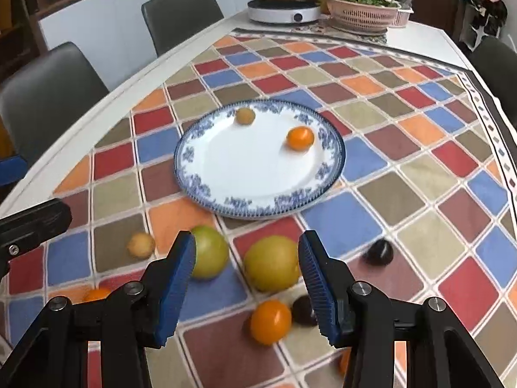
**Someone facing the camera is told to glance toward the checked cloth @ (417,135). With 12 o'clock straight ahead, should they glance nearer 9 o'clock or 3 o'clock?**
9 o'clock.

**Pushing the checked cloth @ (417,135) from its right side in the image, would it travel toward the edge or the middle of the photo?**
The middle.

